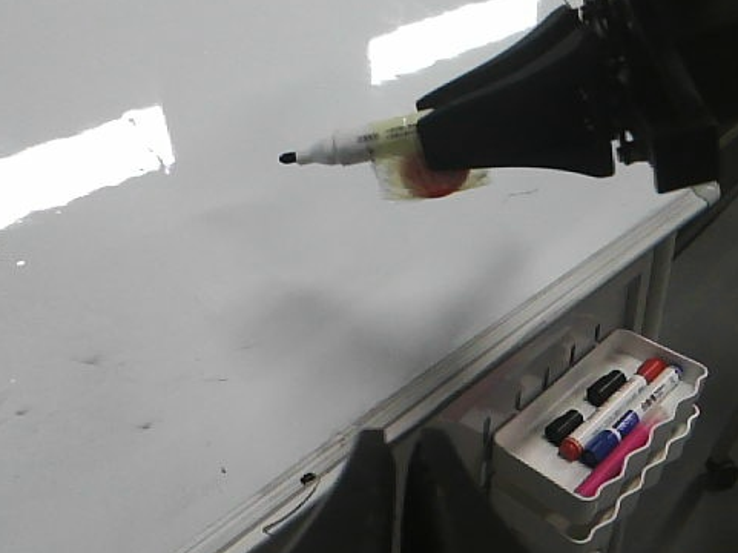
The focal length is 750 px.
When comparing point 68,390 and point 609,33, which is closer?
point 609,33

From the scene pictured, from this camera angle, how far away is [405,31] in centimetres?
48.4

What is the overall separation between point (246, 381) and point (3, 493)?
0.333ft

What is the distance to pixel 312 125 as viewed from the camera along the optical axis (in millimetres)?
415

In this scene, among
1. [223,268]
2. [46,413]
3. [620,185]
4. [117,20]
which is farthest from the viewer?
[620,185]

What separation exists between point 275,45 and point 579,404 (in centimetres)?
37.8

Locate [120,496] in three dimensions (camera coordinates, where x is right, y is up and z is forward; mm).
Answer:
(-95, -84, 298)

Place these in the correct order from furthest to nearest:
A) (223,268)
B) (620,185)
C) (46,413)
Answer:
(620,185) > (223,268) > (46,413)

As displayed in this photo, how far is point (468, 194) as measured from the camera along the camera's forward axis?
0.455 m

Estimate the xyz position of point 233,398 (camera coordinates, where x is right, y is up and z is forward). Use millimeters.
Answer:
(-59, -53, 334)

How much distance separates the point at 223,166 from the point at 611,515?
0.382 metres

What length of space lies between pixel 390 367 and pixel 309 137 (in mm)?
132

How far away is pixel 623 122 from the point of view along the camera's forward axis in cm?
26.4

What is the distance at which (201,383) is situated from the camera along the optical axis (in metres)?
0.330

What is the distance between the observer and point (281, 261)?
1.223 feet

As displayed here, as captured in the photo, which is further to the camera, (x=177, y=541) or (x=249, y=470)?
(x=249, y=470)

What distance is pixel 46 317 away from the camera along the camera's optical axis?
12.21 inches

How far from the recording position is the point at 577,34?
10.85 inches

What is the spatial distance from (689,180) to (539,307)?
22.1 centimetres

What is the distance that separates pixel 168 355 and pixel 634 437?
39.4cm

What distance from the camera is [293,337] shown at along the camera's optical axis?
36.0 cm

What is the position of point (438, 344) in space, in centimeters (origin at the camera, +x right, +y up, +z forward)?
(3.7, -3.6, 40.0)

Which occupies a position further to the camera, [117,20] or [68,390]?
[117,20]
